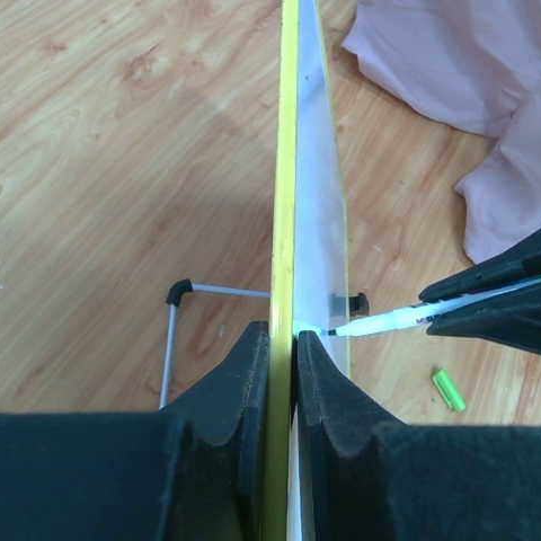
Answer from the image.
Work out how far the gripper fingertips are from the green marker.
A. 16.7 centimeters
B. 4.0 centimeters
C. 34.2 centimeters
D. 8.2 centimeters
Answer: C. 34.2 centimeters
